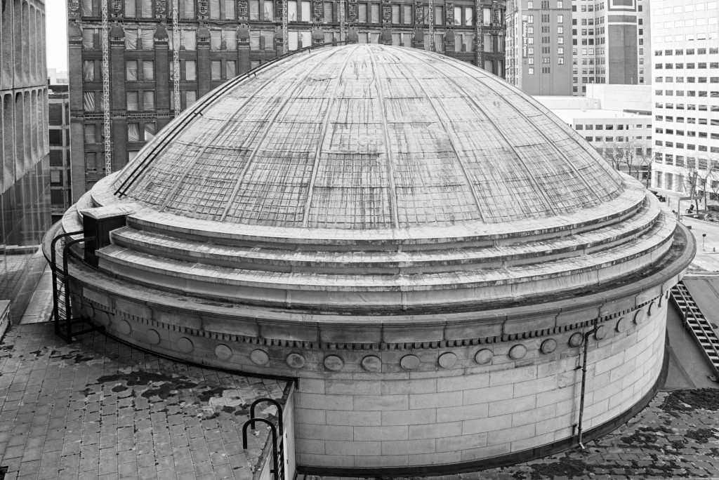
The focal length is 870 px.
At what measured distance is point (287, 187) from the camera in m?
33.5

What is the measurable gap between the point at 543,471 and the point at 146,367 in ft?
48.5

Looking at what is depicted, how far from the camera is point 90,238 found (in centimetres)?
3488

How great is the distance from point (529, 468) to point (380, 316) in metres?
7.99

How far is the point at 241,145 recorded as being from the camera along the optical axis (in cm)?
3538

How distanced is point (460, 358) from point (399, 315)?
2621 mm

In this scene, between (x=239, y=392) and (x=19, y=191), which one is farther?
(x=19, y=191)

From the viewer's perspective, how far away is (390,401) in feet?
98.6

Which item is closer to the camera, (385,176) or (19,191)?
(385,176)

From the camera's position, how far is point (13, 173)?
43.3m

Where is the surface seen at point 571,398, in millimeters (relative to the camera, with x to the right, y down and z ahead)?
(7805, 5837, 32219)

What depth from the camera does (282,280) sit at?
99.5 ft

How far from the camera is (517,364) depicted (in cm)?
3073

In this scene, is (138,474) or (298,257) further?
(298,257)

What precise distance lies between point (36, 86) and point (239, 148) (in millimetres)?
23704

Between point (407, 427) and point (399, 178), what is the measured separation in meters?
9.32

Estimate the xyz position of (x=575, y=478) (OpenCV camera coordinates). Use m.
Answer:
(7.56, 8.35, 30.61)

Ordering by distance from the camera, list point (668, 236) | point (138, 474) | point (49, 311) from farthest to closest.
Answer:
point (49, 311) → point (668, 236) → point (138, 474)

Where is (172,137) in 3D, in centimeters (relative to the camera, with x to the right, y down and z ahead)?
(-841, -462, 3928)

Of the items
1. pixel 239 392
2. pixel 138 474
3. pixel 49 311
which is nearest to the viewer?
pixel 138 474

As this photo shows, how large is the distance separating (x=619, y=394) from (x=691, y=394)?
5.65m

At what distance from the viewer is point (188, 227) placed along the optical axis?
108ft

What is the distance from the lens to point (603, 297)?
30.9 m
